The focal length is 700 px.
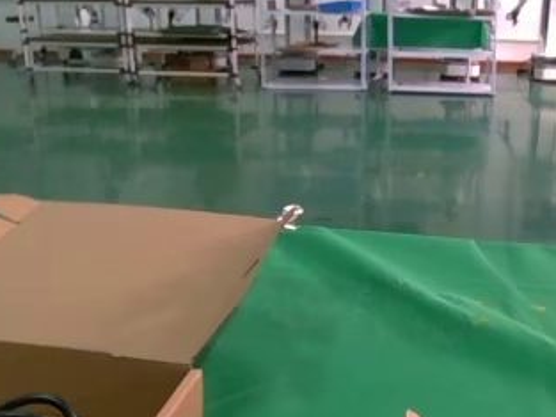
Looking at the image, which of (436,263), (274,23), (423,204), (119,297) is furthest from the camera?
(274,23)

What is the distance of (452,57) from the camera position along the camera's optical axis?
187.63 inches

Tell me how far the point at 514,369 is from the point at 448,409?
0.240ft

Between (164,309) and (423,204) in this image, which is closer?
(164,309)

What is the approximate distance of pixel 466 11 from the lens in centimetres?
441.0

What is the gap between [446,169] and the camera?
329.1cm

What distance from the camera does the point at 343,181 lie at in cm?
316.1

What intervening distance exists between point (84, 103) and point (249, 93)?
1.08m

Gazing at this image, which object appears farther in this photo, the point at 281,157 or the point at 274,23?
the point at 274,23

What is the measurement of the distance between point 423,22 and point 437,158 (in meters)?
1.39

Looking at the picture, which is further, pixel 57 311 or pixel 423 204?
pixel 423 204

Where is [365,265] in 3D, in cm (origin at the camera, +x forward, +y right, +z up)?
(68.3, 8.7, -5.6)

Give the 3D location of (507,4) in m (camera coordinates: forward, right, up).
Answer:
(5.145, 1.744, 1.560)

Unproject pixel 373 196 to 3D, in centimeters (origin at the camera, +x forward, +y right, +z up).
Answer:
(297.3, 41.6, 5.3)

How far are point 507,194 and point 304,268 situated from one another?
2.44 metres

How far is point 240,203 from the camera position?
2.93m

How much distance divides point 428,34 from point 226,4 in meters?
1.39

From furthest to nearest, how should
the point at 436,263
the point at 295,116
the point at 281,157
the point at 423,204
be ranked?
the point at 295,116 > the point at 281,157 > the point at 423,204 > the point at 436,263

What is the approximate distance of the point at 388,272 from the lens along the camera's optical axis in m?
0.66

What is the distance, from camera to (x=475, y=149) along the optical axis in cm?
357.1

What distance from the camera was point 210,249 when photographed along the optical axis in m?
0.60

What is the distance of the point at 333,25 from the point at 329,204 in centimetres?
257.6

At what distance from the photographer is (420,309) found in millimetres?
606
